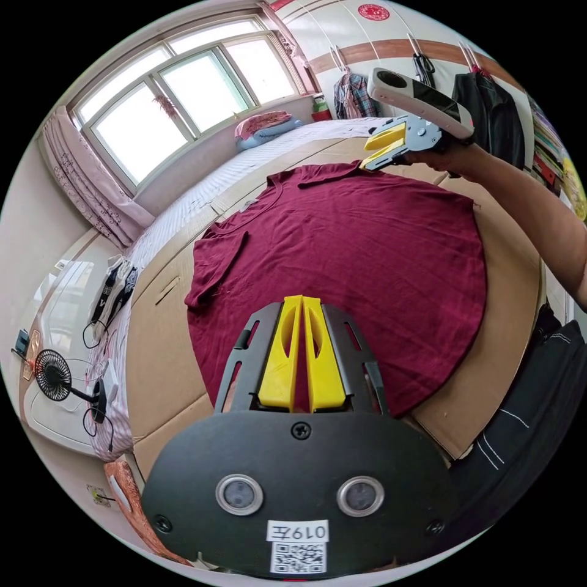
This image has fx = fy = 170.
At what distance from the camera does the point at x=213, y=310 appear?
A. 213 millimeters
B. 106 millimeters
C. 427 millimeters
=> C.
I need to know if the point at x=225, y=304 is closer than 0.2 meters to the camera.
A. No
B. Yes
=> A.
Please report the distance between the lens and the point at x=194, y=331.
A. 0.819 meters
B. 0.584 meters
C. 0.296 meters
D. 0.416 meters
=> D.
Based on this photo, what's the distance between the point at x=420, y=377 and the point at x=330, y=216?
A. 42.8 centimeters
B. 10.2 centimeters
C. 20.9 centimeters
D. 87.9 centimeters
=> A.
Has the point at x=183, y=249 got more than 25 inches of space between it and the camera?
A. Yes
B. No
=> A.
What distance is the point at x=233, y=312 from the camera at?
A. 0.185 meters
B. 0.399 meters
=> B.
